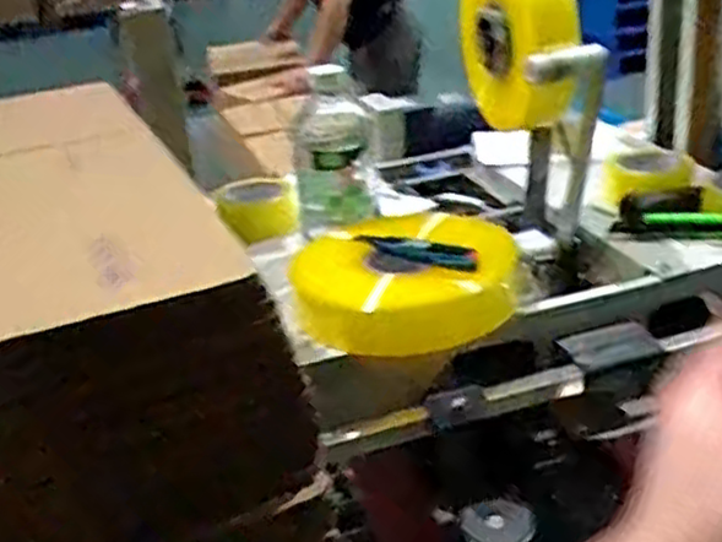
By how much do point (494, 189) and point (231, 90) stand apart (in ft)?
3.12

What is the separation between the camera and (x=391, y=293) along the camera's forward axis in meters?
0.85

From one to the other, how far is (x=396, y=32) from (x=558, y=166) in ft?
5.43

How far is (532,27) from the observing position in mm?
834

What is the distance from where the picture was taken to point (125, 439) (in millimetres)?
430

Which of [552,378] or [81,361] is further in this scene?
[552,378]

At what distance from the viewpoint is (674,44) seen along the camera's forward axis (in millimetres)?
1171

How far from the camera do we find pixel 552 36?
0.85m

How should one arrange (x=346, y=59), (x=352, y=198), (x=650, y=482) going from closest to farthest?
(x=650, y=482) → (x=352, y=198) → (x=346, y=59)

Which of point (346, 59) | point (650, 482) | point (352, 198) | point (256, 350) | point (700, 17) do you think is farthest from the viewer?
point (346, 59)

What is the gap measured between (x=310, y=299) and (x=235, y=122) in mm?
1227

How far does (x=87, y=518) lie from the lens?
43.6 centimetres

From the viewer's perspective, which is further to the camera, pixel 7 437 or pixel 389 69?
pixel 389 69

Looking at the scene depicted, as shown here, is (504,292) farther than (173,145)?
No

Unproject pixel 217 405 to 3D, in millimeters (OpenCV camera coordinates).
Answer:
(-75, 70, 446)

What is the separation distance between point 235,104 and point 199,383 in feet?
5.29

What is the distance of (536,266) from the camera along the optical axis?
3.252 feet

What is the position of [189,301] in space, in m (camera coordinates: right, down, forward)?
(-0.082, 0.014, 0.412)

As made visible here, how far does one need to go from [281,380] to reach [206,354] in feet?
0.16

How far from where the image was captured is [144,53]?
1028 millimetres

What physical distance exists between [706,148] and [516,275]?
548 millimetres

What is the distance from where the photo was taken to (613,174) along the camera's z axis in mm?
1035

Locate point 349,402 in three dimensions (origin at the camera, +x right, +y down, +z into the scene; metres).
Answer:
(-0.010, 0.124, 0.802)
